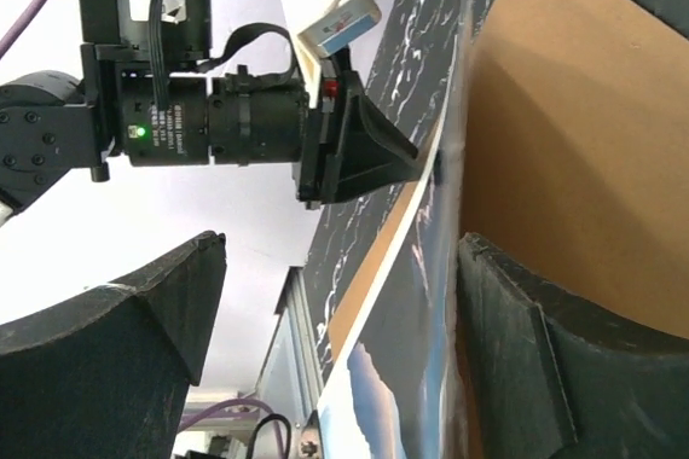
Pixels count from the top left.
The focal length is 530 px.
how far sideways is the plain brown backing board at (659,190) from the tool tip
12.8 centimeters right
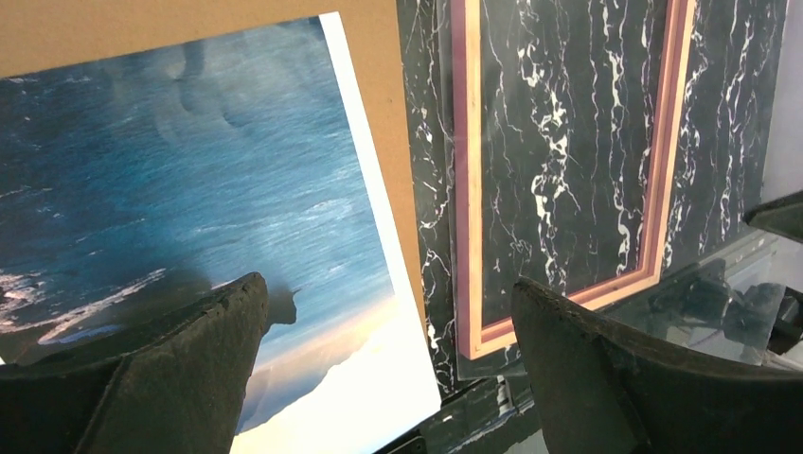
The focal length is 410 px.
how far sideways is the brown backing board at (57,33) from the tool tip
19.2 centimeters left
